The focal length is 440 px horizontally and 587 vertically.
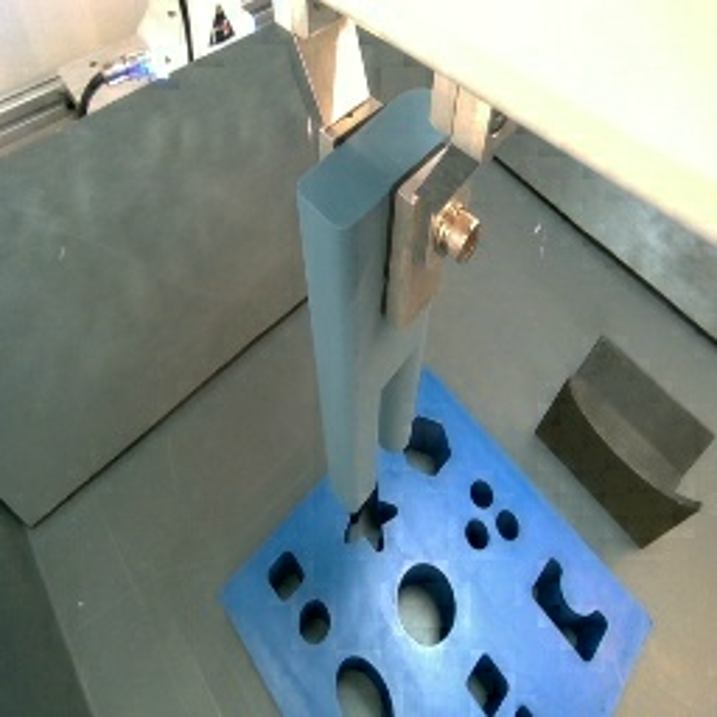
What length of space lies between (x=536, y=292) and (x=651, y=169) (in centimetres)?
48.8

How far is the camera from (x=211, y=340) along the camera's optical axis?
1.443 feet

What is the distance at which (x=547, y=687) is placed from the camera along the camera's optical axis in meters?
0.297

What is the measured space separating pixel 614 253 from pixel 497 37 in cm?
56.2

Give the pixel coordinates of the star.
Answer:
(359, 519)

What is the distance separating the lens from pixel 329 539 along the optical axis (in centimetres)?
33.6

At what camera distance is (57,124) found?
64.8cm

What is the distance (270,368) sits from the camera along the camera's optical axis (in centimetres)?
46.0

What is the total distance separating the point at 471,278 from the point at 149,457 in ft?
1.248

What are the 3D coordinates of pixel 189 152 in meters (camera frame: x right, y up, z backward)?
(-0.152, 0.148, -0.411)

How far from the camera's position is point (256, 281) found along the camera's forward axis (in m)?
0.459

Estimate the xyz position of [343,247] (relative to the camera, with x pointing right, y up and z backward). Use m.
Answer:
(-0.002, 0.023, -0.119)

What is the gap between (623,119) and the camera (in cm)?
6.4

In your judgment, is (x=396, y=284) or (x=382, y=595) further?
(x=382, y=595)

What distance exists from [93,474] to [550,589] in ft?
1.307

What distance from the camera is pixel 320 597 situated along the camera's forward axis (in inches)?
12.50

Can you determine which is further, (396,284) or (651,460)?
(651,460)

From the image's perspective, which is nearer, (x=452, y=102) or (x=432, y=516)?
(x=452, y=102)
